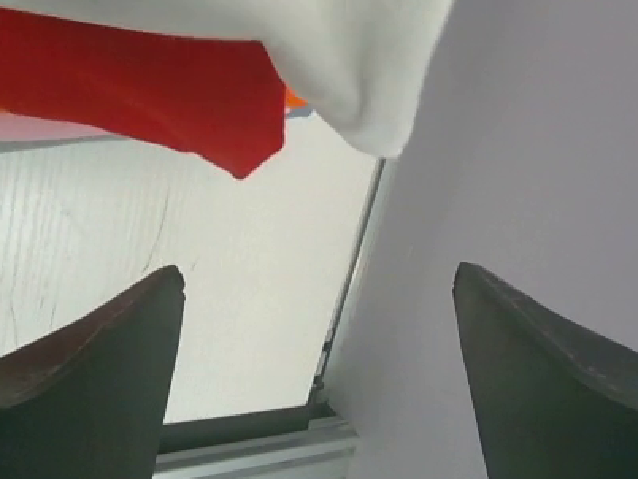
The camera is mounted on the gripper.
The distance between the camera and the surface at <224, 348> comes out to 41 centimetres.
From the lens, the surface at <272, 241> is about 40 centimetres away.
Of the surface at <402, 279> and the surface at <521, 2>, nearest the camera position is the surface at <521, 2>.
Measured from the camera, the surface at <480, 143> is 41 centimetres away.
